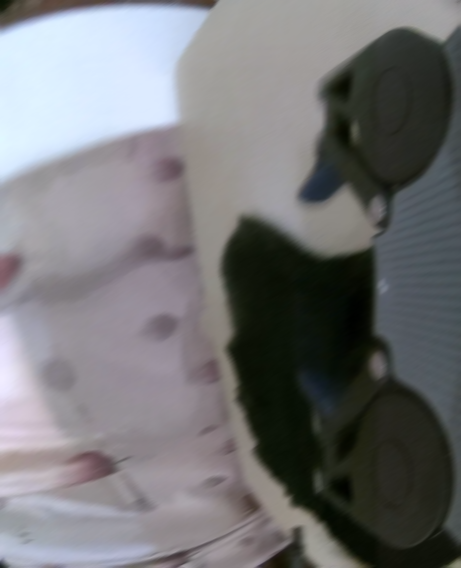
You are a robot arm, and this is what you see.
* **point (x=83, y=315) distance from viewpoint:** 43 cm
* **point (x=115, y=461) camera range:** 43 cm
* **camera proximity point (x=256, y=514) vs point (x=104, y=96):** point (x=104, y=96)
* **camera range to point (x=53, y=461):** 37 cm
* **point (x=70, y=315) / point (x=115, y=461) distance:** 32 cm
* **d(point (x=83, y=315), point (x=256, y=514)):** 85 cm
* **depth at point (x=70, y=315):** 42 cm
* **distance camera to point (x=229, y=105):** 27 cm
